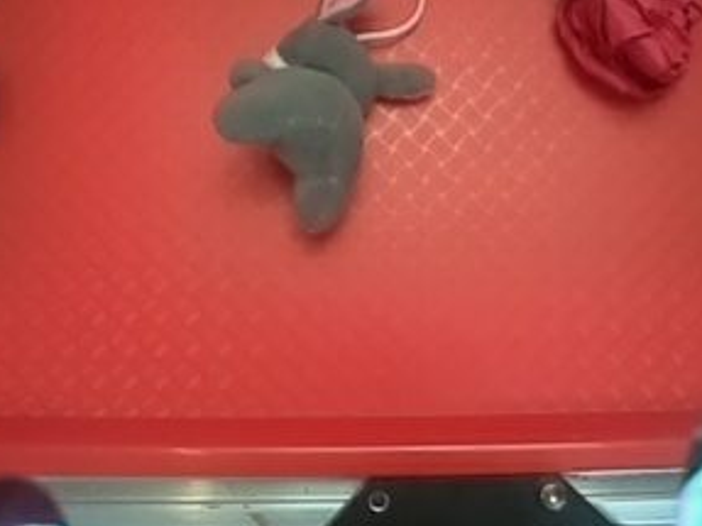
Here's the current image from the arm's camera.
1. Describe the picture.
A small grey plush toy with a pinkish loop lies on a textured red tray, with a crumpled dark pink or red object at the upper right.
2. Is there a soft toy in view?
Yes, there is.
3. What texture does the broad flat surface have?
It has a raised criss-cross pattern that looks like a woven basket.
4. How far into the scene is the tray at (385, 358), counting from the camera? Measure in cm. Answer in JSON.
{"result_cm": 30.3}
